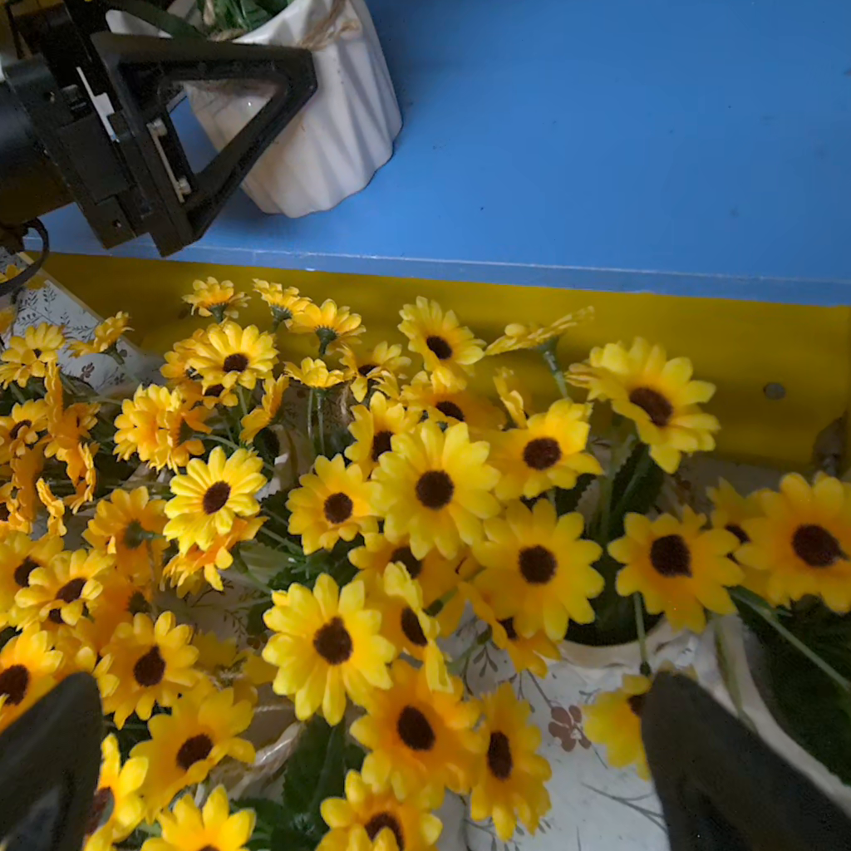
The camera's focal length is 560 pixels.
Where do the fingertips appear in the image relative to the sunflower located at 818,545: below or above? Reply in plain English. In the image, the fingertips are below the sunflower located at 818,545.
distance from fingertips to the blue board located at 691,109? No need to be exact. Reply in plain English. The gap is 24 cm.
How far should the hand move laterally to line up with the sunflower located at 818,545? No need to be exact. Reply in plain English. It comes to 12 cm to the right.
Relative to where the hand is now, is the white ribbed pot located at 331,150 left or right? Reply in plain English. Pretty sure it's left.
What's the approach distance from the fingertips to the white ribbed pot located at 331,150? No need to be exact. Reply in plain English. 21 cm more.
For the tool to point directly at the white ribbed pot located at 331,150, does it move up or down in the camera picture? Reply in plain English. Should be up.
